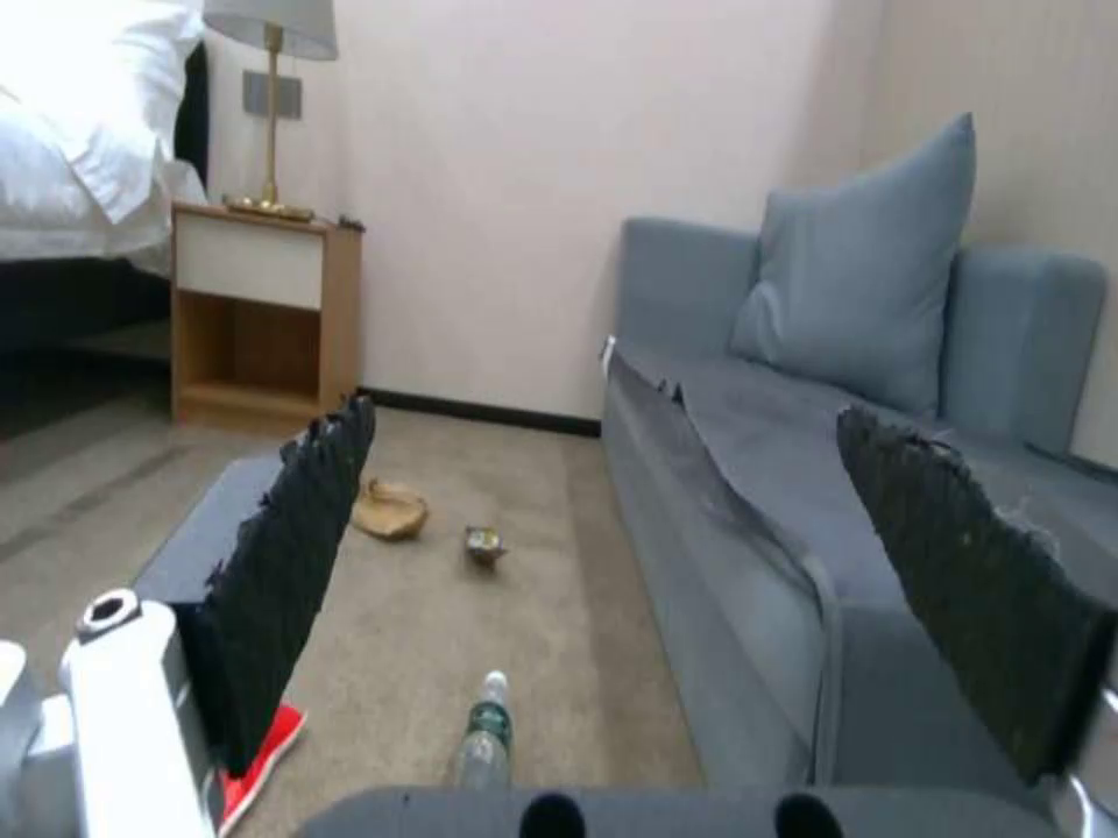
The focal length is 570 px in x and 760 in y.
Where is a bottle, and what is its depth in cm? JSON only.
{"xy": [485, 734], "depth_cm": 65.1}
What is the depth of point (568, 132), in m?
1.850
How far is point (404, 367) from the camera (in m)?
1.941
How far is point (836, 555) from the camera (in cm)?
49.6
